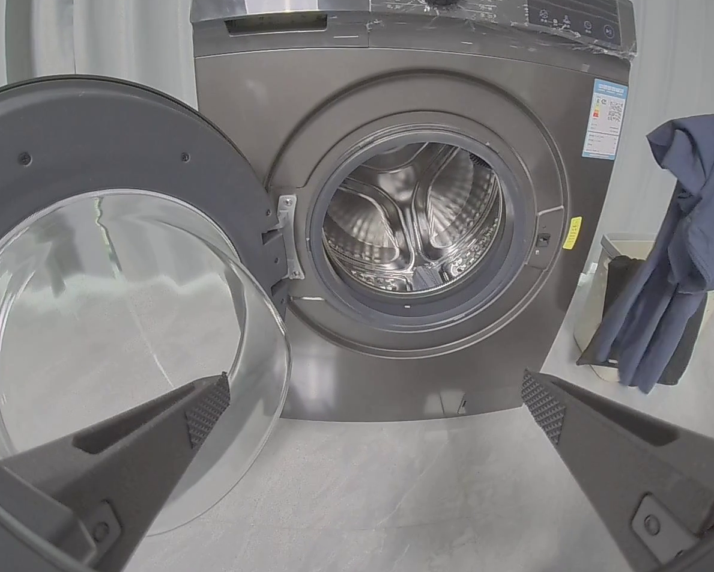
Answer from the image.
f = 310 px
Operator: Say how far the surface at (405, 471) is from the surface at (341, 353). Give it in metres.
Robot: 0.293 m
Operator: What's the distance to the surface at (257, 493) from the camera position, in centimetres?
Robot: 55.6 cm
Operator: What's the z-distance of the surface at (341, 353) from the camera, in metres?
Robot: 0.552 m
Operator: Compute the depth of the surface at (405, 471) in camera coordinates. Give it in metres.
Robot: 0.601 m
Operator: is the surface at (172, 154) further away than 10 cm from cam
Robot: yes
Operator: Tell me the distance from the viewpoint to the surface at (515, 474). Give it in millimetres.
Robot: 570 mm
